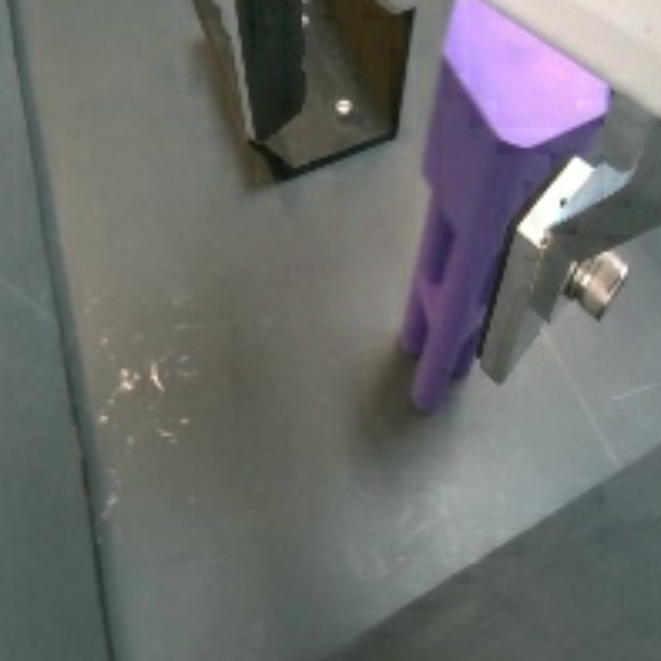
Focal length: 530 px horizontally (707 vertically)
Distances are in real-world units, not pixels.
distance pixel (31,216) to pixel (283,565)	20.4 cm
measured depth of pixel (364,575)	24.4 cm
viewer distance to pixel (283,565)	24.5 cm
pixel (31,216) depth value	30.0 cm
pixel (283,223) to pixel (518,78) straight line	18.8 cm
